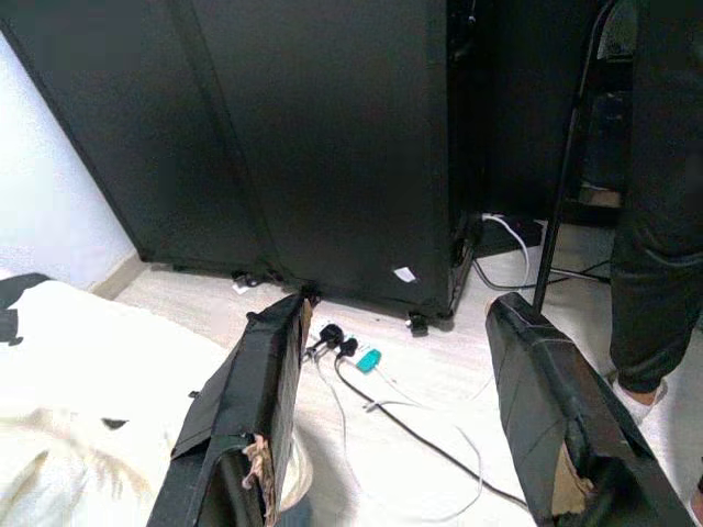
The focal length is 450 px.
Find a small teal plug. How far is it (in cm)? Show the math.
Position in the image: (367, 358)
Edge pixels: (360, 370), (379, 351)
Size in the image = sqrt((379 - 360)**2 + (370 - 351)**2) = 27 px
True size ~ 5.8 cm
Distance = focal length * true size / size in the image = 450 * 5.8 / 27 = 96.7 cm
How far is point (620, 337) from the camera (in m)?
0.699
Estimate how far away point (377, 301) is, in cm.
98.6
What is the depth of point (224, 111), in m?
0.794
